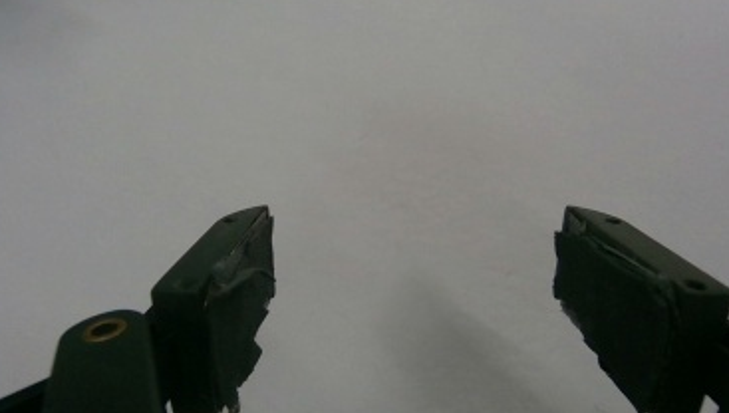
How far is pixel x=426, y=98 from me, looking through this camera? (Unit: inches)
roughly 7.7 in
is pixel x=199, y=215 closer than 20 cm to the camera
yes
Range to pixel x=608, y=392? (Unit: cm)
roughly 12.9 cm
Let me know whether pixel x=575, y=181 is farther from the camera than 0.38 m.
no
